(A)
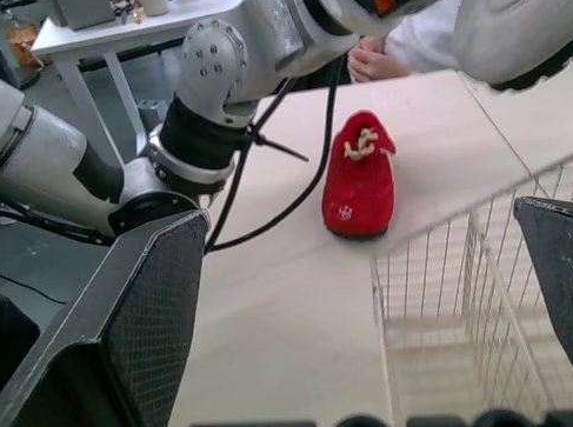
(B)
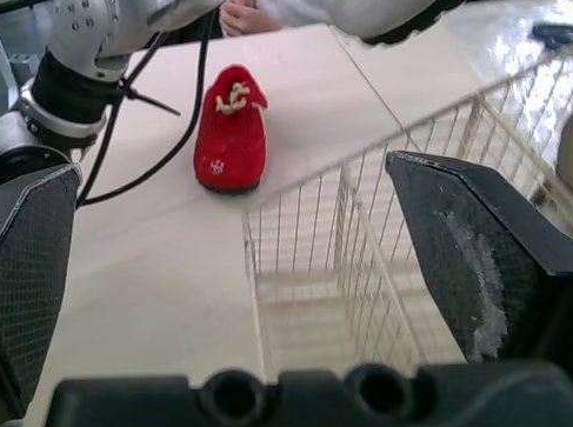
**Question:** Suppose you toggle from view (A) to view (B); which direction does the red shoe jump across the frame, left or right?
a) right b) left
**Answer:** b

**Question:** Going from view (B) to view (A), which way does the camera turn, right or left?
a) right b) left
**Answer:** b

